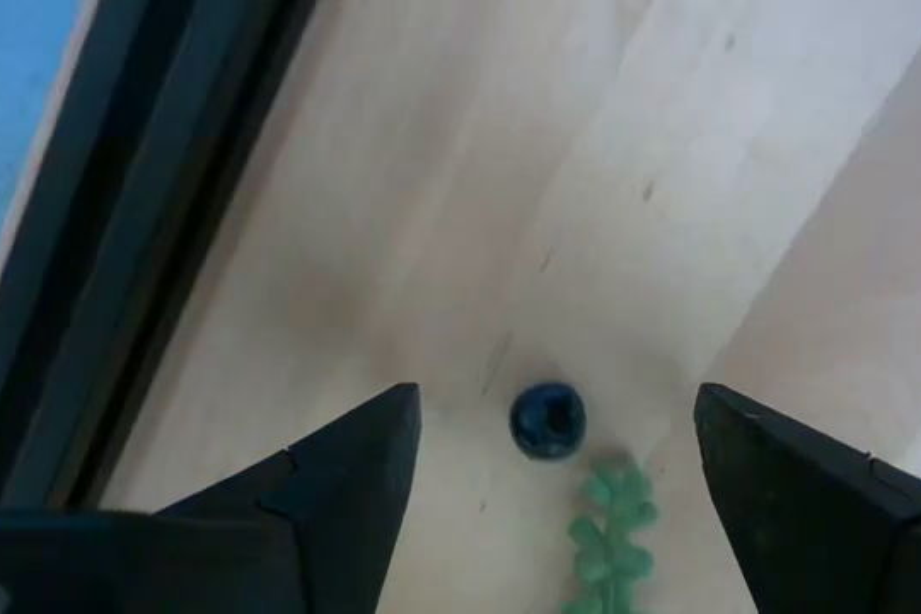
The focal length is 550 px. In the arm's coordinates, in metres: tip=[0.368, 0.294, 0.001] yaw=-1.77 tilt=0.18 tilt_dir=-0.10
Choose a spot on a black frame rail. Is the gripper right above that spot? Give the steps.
Black frame rail: pixel (183, 58)
Where the gripper would land: (558, 388)
Offset right in the image ~ -0.076 m
Offset up in the image ~ 0.068 m
Image right, in the arm's axes = (cos(yaw), sin(yaw)) = (cos(-1.77), sin(-1.77)) = (-0.198, -0.980)
Image up, in the arm's axes = (-sin(yaw), cos(yaw)) = (0.980, -0.198)
Move = offset right * image right + offset up * image up = -0.076 * (-0.198, -0.980) + 0.068 * (0.980, -0.198) = (0.082, 0.061) m
New position = tip + move = (0.368, 0.294) + (0.082, 0.061) = (0.450, 0.355) m
Length of the move = sqrt(0.082**2 + 0.061**2) = 0.102 m
Lined up (within 0.02 m)? 0.102 >= 0.02, so no
